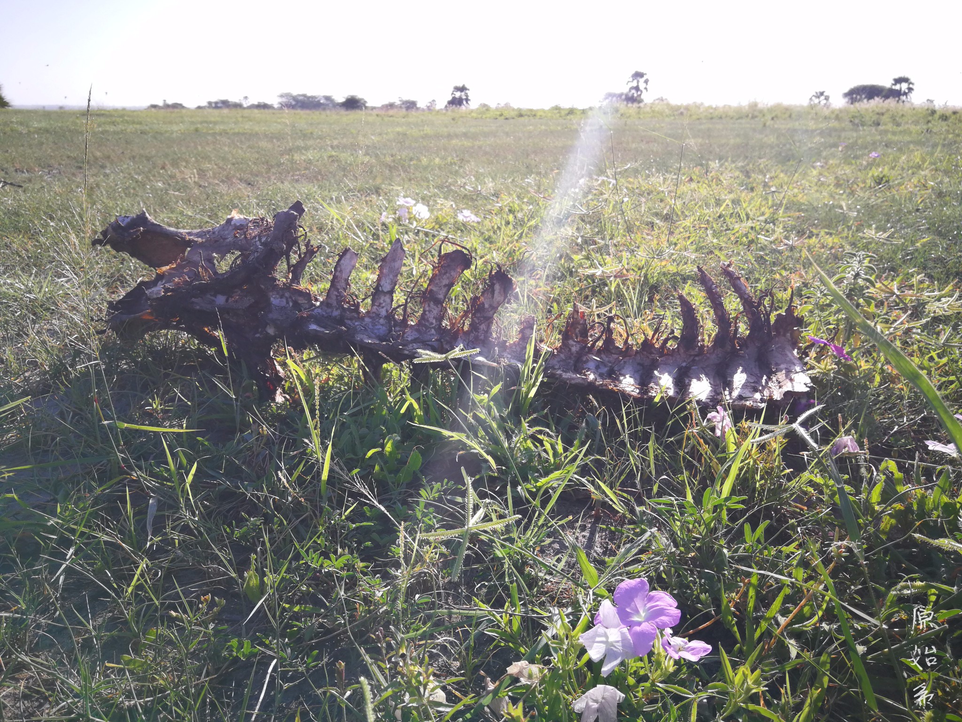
(1) Quick check: width of the purple flower at x=609, y=639?
Solution: 56 mm
(2) I need the length of the dried carcass.
Solution: 1063 mm
(3) how far away is the dried carcass at x=401, y=341 from the purple flower at x=609, y=639
Solution: 521 mm
